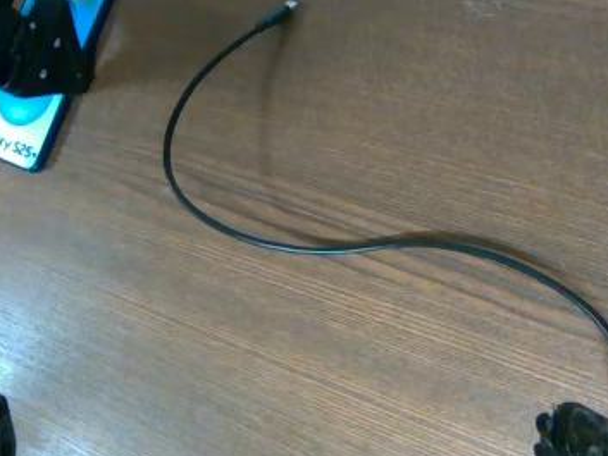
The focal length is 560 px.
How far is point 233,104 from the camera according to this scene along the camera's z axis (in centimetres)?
36.7

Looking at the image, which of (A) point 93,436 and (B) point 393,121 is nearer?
(B) point 393,121

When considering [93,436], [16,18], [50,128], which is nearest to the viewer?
[16,18]

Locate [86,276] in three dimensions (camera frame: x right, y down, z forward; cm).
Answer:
(-14.9, 3.3, 37.8)

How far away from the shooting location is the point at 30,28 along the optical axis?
12.81 inches

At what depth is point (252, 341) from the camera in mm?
340

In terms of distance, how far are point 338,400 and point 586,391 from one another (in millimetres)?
129

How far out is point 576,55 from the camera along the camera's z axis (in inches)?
12.34

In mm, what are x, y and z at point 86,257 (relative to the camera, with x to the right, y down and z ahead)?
(-150, 20, 380)

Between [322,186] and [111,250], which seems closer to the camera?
[322,186]

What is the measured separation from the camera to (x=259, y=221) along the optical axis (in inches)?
13.76

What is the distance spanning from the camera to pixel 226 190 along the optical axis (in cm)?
35.9

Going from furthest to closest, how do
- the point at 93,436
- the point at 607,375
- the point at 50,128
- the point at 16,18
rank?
the point at 50,128 → the point at 93,436 → the point at 16,18 → the point at 607,375

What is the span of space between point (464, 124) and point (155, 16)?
23.0 centimetres

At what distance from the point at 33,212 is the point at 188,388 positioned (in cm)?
17.5

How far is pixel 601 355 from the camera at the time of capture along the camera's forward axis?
0.288 metres

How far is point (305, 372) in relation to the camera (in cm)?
32.8

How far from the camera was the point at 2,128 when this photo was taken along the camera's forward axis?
40.7 centimetres

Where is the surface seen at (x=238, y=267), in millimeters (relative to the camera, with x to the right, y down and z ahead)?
(-41, 25, 349)

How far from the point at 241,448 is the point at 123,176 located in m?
0.195

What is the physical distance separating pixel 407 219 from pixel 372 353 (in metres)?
0.079

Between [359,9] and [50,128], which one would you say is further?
[50,128]

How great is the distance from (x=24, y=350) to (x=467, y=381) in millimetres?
294
